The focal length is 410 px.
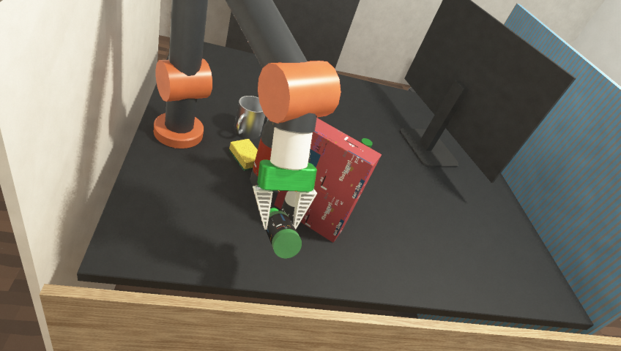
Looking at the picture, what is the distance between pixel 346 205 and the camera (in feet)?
3.268

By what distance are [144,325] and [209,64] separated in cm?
107.8

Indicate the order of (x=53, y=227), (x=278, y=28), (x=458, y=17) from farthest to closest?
(x=458, y=17)
(x=53, y=227)
(x=278, y=28)

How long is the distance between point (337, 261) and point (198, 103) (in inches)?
28.09

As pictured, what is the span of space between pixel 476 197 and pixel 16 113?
1314 mm

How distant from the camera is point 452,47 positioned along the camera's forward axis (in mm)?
1451

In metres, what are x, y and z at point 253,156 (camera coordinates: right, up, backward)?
(-0.167, 0.054, -1.191)

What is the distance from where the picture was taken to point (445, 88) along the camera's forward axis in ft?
4.872

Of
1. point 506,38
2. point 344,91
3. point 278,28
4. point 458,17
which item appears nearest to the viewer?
point 278,28

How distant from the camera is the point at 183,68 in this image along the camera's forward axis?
3.415ft

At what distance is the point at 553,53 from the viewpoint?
1443mm

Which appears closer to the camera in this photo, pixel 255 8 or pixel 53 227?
pixel 255 8

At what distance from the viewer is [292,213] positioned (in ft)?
3.386

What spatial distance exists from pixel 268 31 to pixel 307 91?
0.140m

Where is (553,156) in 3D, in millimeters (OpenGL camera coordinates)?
(809, 62, -1364)

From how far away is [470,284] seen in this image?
111.4cm

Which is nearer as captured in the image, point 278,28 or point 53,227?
point 278,28

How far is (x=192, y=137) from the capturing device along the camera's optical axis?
1.177 meters

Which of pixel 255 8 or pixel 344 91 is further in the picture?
pixel 344 91

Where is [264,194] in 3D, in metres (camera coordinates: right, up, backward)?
(-0.091, -0.037, -0.813)

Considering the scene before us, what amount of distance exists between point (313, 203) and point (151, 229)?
1.278ft

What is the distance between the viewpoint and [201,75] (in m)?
1.079

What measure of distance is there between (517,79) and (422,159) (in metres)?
0.412
